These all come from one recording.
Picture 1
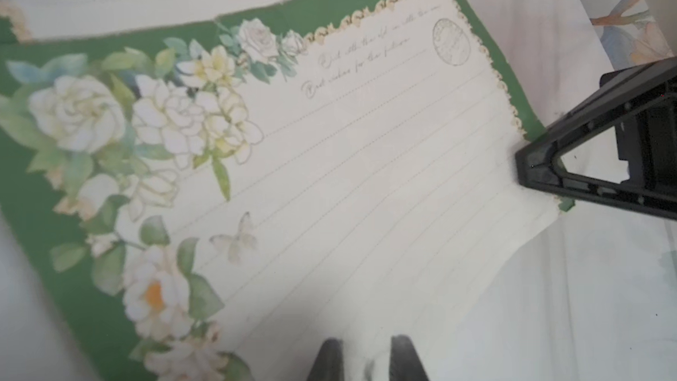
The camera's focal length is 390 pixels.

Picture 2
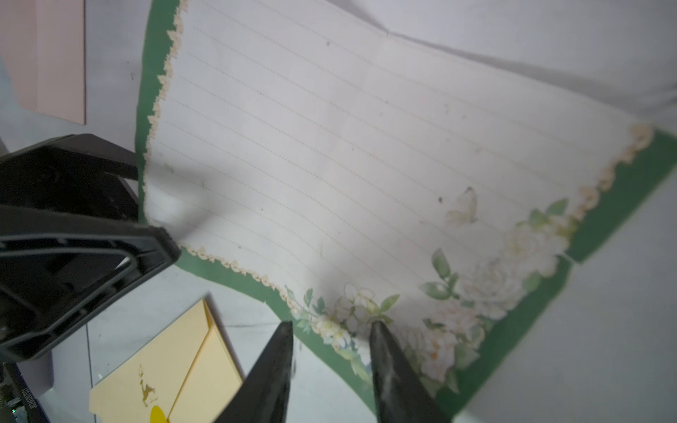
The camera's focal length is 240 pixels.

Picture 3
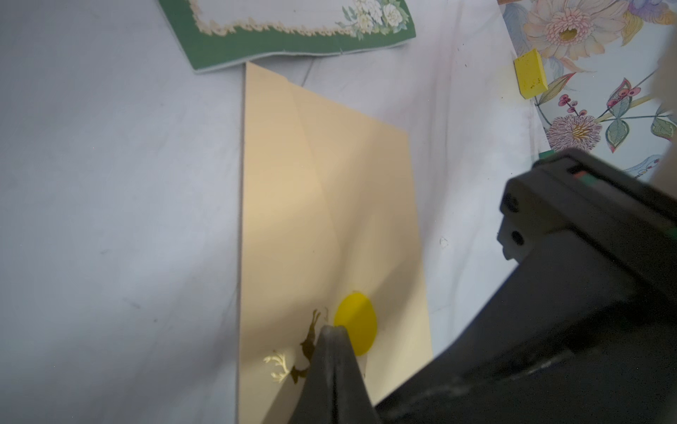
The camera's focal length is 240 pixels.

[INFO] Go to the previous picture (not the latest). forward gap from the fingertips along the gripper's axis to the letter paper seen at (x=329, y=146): 3.4 cm
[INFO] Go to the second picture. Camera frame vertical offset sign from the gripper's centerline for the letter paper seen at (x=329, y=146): Up
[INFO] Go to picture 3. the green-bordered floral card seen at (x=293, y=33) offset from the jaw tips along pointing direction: 7.4 cm
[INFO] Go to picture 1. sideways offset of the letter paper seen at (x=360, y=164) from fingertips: 0.3 cm to the left
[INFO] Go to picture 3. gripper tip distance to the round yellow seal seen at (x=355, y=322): 1.3 cm
